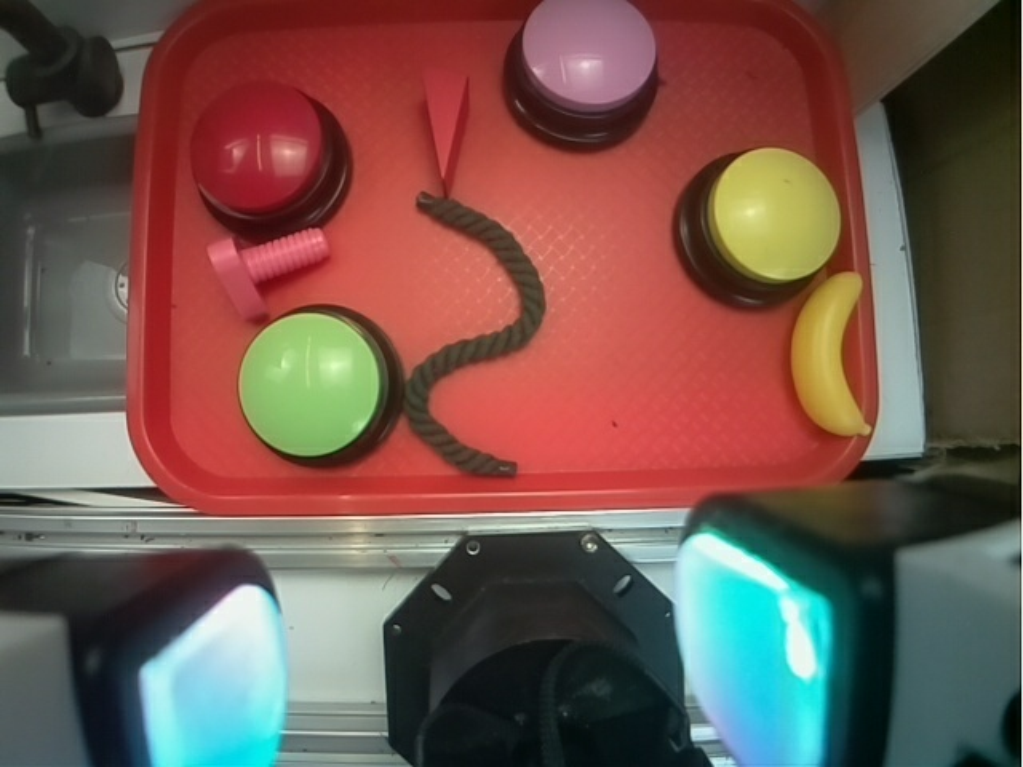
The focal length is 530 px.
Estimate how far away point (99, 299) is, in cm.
29.6
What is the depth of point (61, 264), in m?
0.297
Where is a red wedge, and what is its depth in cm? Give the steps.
Position in the image: (446, 123)
Edge pixels: (445, 71), (445, 190)
Apparent span = 190 - 71 = 119 px
Physical span ~ 6.2 cm
Depth = focal length * physical span / apparent span = 530 * 6.2 / 119 = 27.6 cm
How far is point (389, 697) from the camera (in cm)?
26.3
